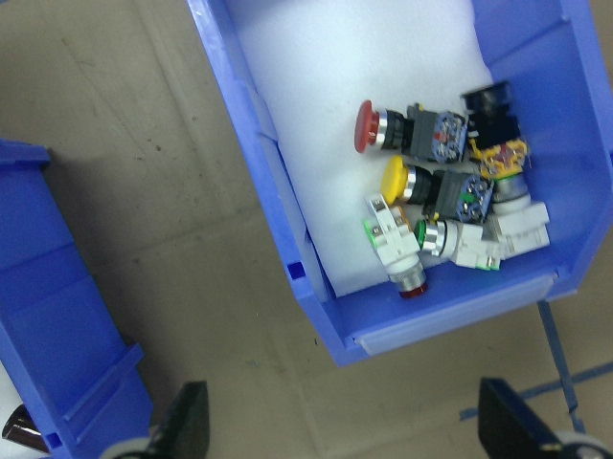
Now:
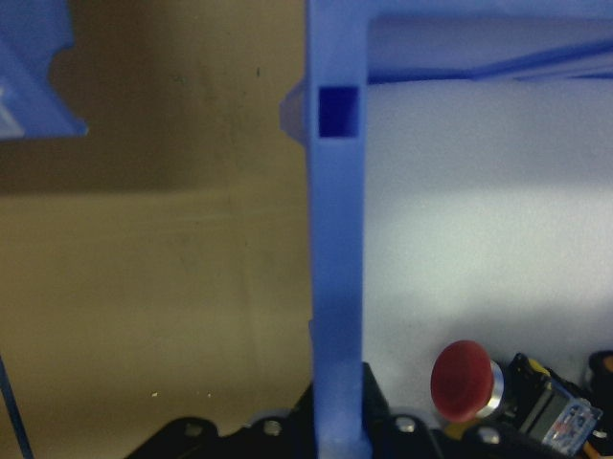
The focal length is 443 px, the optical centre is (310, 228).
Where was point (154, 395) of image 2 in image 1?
out of view
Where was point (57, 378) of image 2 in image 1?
out of view
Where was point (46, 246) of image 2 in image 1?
out of view
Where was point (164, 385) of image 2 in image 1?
out of view
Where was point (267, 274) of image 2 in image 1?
out of view
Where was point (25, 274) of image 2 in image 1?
out of view
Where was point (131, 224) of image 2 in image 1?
out of view
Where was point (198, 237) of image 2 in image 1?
out of view
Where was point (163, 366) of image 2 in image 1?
out of view
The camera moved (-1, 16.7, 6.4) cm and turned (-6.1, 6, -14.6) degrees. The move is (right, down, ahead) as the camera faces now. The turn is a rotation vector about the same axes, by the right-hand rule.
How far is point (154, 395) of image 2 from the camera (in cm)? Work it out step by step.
Match in image 1: out of view, so can't triangulate
Depth ≈ 41.9 cm
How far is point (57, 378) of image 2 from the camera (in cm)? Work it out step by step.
Match in image 1: out of view, so can't triangulate
Depth ≈ 41.0 cm
